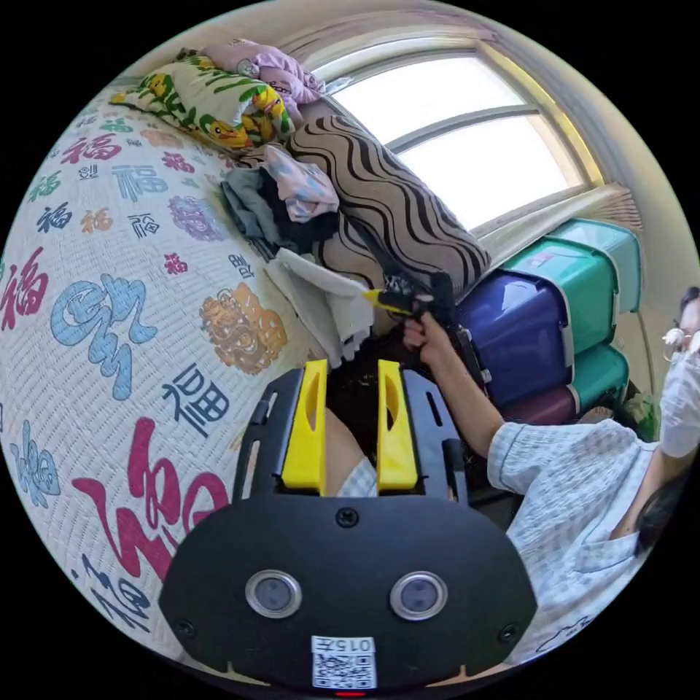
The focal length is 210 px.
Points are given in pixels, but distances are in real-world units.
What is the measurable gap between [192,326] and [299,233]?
46.9 cm

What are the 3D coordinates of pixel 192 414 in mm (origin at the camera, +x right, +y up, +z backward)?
(-224, -80, -226)

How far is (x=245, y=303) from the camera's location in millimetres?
400

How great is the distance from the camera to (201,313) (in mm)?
298

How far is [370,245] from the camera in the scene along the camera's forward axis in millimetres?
800

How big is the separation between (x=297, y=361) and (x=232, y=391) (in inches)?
7.45

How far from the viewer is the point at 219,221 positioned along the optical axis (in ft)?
1.34

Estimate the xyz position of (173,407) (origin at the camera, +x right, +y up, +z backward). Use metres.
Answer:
(-0.241, -0.068, -0.203)

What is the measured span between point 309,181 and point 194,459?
0.77 m

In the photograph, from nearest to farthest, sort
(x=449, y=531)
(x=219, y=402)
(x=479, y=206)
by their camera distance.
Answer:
1. (x=449, y=531)
2. (x=219, y=402)
3. (x=479, y=206)

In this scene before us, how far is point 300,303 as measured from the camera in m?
0.56

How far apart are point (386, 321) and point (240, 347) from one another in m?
0.66

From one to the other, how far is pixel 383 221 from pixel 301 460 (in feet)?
2.96

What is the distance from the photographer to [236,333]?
35.2 centimetres

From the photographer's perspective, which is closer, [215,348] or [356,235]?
[215,348]

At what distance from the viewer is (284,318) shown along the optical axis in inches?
19.60

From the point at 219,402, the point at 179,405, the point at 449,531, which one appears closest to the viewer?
the point at 449,531

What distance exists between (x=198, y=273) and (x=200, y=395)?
242 mm

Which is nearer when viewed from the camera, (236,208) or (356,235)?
(236,208)

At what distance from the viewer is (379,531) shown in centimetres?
4.2

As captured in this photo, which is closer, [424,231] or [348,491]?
[348,491]

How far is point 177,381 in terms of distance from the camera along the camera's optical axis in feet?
0.73

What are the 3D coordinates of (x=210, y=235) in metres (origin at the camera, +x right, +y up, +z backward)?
(-0.346, 0.291, -0.367)
